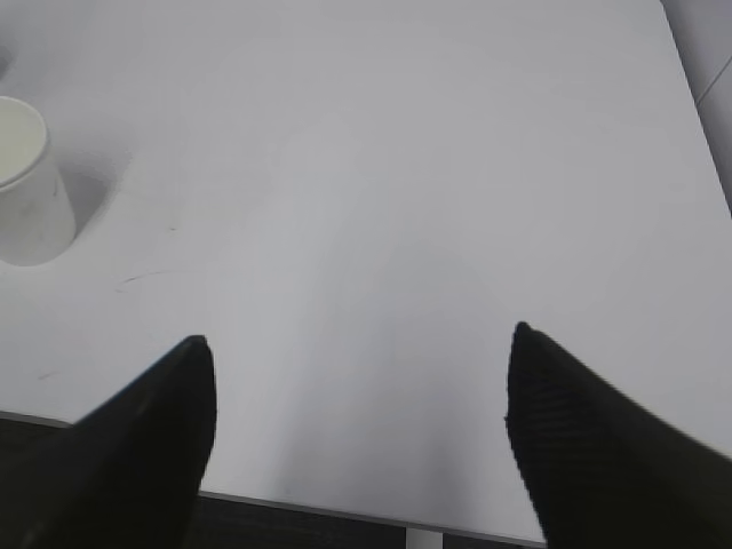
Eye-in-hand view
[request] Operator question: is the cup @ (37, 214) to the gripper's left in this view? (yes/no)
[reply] Yes.
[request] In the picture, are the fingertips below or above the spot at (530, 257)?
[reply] The fingertips appear below the spot at (530, 257) in the picture.
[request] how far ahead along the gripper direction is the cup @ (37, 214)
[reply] Around 219mm forward.
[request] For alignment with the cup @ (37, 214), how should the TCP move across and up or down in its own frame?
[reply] It's 188mm left and 44mm down.
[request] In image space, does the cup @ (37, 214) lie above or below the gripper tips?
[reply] In the 2D image, the cup @ (37, 214) is above the gripper tips.
